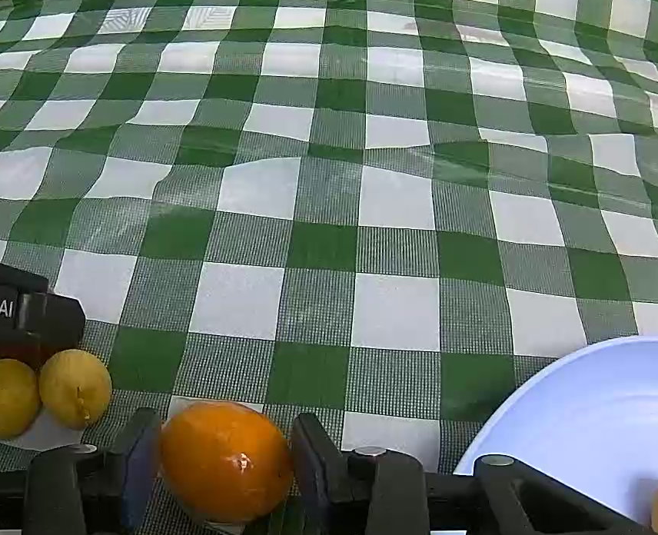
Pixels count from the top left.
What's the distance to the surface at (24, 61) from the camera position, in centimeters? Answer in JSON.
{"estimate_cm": 31.5}
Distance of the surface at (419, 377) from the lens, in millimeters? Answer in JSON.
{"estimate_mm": 198}
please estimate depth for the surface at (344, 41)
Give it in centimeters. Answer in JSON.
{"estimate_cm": 33.1}
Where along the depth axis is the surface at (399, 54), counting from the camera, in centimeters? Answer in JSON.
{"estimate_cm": 32.3}
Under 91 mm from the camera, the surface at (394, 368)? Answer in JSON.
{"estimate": false}
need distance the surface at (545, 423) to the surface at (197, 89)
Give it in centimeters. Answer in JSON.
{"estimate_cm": 24.2}
